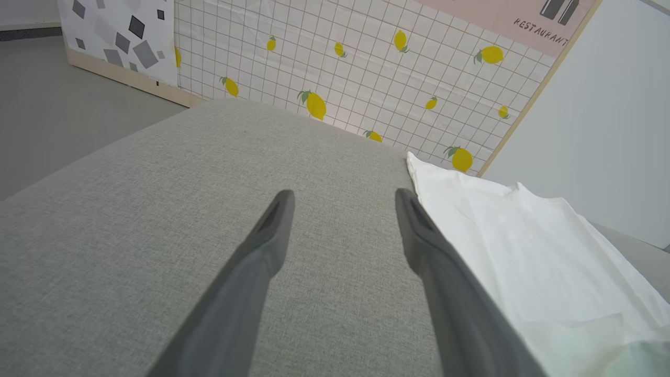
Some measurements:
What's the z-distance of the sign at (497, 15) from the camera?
~72.5 centimeters.
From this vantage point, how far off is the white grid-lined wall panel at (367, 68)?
~86.4 centimeters.
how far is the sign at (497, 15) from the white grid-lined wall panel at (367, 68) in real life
~40.2 centimeters.
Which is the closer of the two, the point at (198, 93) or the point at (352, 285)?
The point at (352, 285).
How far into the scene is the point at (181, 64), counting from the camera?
~97.9 centimeters.
